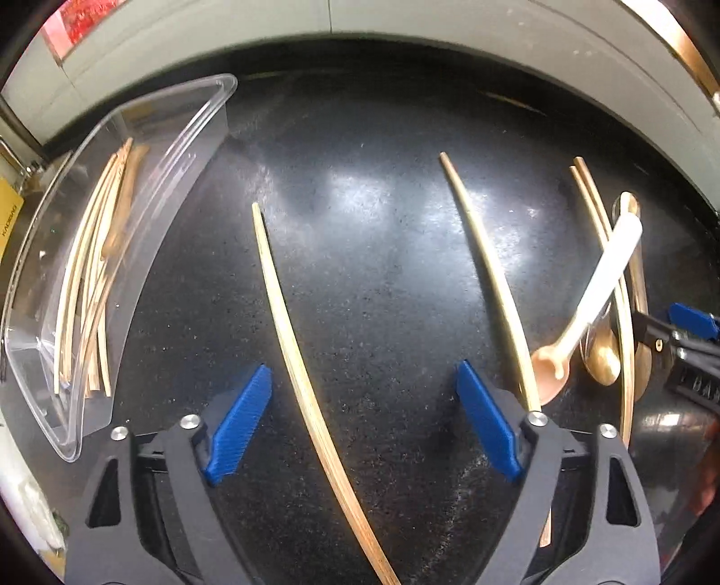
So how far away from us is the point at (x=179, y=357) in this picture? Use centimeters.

12.4

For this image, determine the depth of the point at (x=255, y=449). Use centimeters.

11.0

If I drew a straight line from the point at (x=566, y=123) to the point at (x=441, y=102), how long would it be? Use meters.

0.152

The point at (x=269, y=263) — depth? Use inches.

5.5

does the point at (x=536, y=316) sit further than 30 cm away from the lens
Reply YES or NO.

NO

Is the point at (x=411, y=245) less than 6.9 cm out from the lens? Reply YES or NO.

NO

